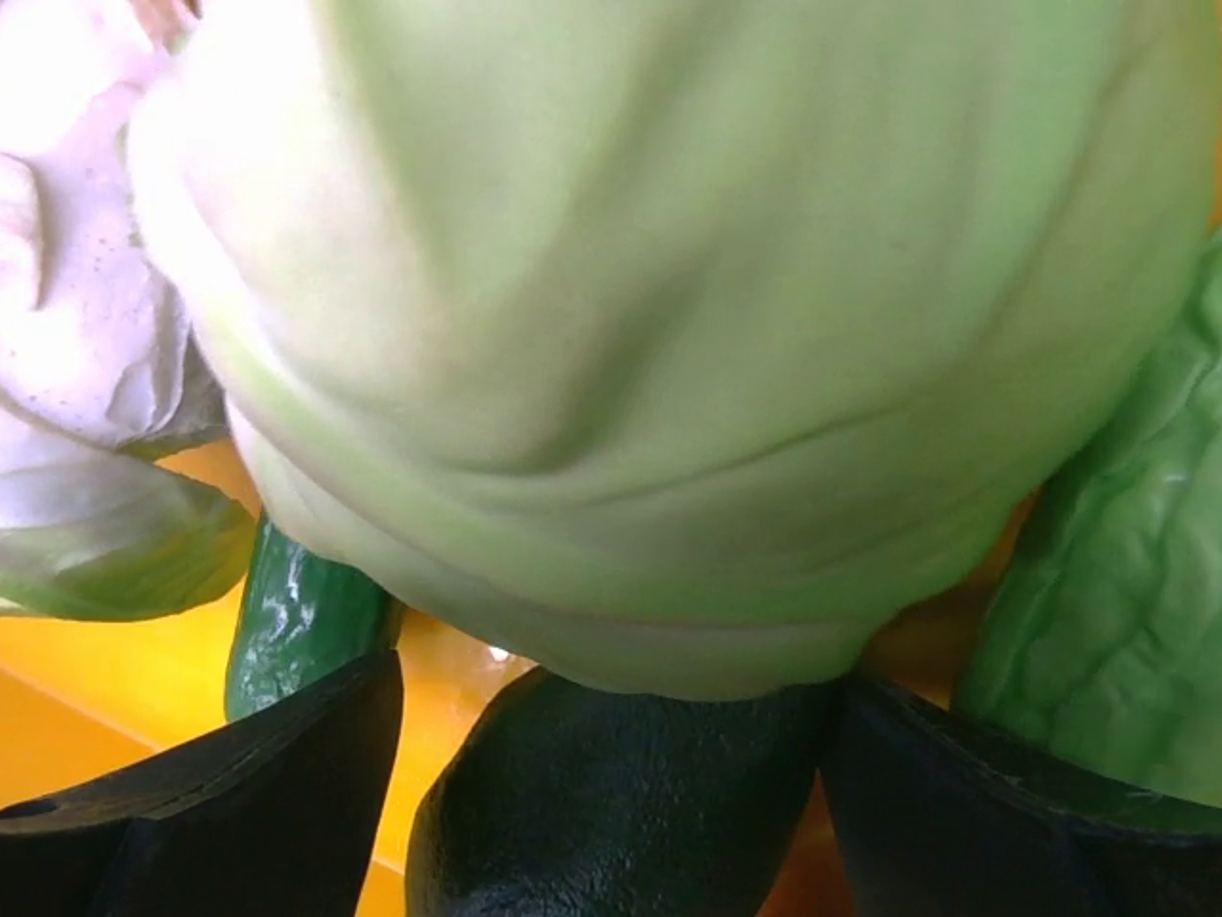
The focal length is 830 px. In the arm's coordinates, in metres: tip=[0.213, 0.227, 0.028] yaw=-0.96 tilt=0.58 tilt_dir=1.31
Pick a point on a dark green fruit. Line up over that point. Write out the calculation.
Dark green fruit: at (611, 807)
Going straight down, the gripper lands at: (599, 672)
Gap right in the picture ≈ 0.016 m
Gap up in the picture ≈ 0.001 m
Picture right, in the arm's axes = (cos(yaw), sin(yaw)) = (cos(-0.96), sin(-0.96)) = (0.574, -0.819)
Picture up, in the arm's axes = (-sin(yaw), cos(yaw)) = (0.819, 0.574)
Move = gap right * picture right + gap up * picture up = 0.016 * (0.574, -0.819) + 0.001 * (0.819, 0.574) = (0.010, -0.013) m
Target = tip + move = (0.213, 0.227) + (0.010, -0.013) = (0.223, 0.214) m
Length of the move = sqrt(0.010^2 + (-0.013)^2) = 0.016 m
Lined up before moving (within 0.02 m)? 0.016 < 0.02, so yes
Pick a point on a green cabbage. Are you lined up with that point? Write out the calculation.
Green cabbage: at (684, 285)
Going straight down, the gripper lands at: (599, 672)
Gap right in the picture ≈ 0.030 m
Gap up in the picture ≈ 0.071 m
Picture right, in the arm's axes = (cos(yaw), sin(yaw)) = (cos(-0.96), sin(-0.96)) = (0.574, -0.819)
Picture up, in the arm's axes = (-sin(yaw), cos(yaw)) = (0.819, 0.574)
Move = gap right * picture right + gap up * picture up = 0.030 * (0.574, -0.819) + 0.071 * (0.819, 0.574) = (0.075, 0.016) m
Target = tip + move = (0.213, 0.227) + (0.075, 0.016) = (0.288, 0.243) m
Length of the move = sqrt(0.075^2 + 0.016^2) = 0.077 m
Lined up (within 0.02 m)? 0.077 >= 0.02, so no
